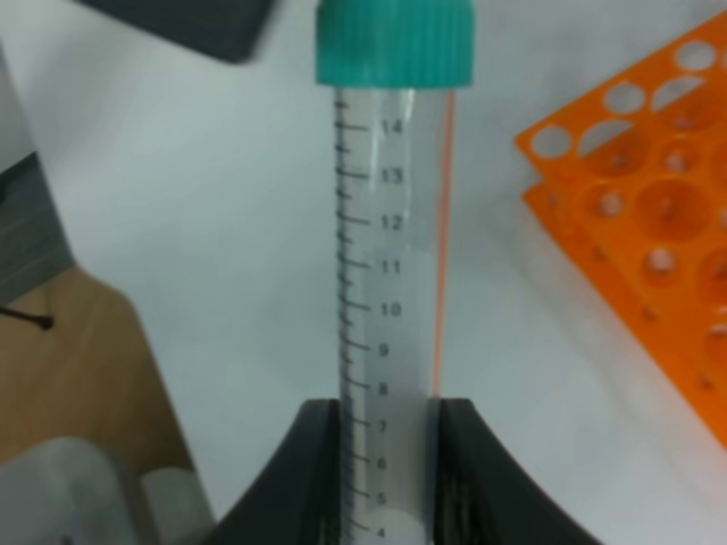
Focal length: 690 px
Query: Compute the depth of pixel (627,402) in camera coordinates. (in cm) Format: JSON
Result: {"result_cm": 30.7}
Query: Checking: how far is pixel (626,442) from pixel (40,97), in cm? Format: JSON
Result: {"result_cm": 43.2}
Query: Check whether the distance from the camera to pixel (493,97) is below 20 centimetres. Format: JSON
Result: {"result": false}
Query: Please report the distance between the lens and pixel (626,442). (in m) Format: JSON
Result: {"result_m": 0.302}
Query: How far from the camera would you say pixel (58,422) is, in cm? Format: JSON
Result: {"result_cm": 120.8}
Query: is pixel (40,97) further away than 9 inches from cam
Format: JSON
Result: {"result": true}
